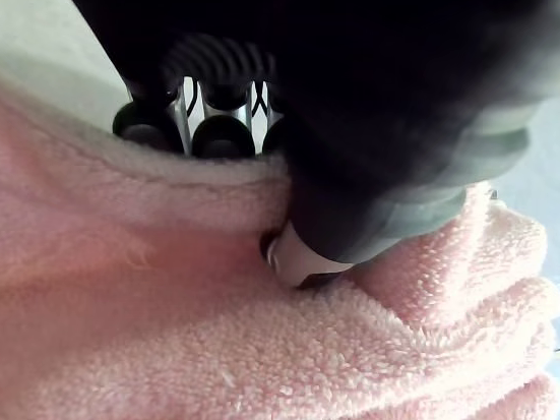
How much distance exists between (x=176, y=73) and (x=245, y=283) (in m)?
0.065

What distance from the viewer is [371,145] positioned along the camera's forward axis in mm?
61

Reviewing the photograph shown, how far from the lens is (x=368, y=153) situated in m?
0.062

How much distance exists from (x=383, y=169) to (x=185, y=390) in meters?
0.080

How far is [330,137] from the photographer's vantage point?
0.209 ft

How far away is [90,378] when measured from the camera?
9.3 centimetres

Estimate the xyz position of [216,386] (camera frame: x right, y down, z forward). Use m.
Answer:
(-0.017, 0.049, 0.083)

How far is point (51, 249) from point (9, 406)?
5.0 cm

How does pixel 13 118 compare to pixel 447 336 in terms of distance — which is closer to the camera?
pixel 447 336

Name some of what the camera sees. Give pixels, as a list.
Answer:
- pink towel (218,357)

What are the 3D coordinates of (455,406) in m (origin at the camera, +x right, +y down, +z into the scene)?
(0.050, 0.056, 0.082)

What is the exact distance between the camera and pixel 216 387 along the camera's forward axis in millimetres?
83

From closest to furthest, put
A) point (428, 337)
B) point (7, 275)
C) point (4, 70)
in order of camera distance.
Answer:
point (428, 337) < point (7, 275) < point (4, 70)

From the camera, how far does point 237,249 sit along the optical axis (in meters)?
0.107

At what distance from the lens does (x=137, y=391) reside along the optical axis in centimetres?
9.1

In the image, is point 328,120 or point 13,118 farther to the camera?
point 13,118

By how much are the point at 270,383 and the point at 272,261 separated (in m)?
0.036

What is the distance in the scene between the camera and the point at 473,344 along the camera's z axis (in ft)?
0.257
